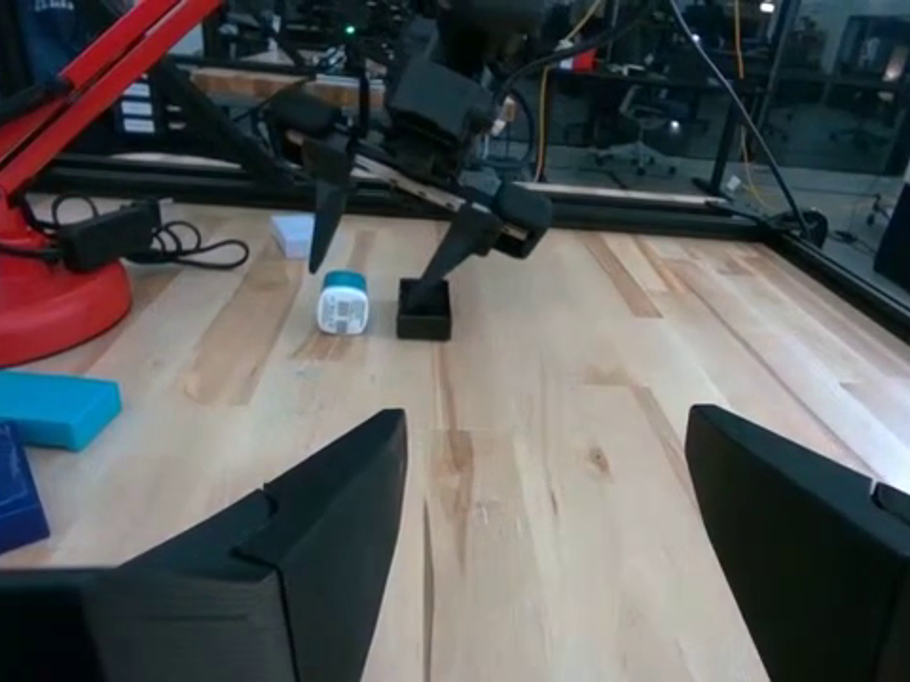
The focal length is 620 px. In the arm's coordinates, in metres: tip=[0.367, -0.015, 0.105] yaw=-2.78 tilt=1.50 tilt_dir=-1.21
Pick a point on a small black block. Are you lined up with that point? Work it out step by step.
Small black block: at (423, 321)
Going straight down, the gripper lands: below the image
Gap right in the image ≈ -0.055 m
Gap up in the image ≈ 0.262 m
Image right, in the arm's axes = (cos(yaw), sin(yaw)) = (cos(-2.78), sin(-2.78)) = (-0.935, -0.354)
Image up, in the arm's axes = (-sin(yaw), cos(yaw)) = (0.354, -0.935)
Move = gap right · image right + gap up · image up = -0.055 · (-0.935, -0.354) + 0.262 · (0.354, -0.935) = (0.144, -0.226) m
Target = tip + move = (0.367, -0.015) + (0.144, -0.226) = (0.511, -0.241) m
Length of the move = √(0.144² + (-0.226)²) = 0.268 m
Lined up (within 0.02 m)? 0.268 ≥ 0.02, so no
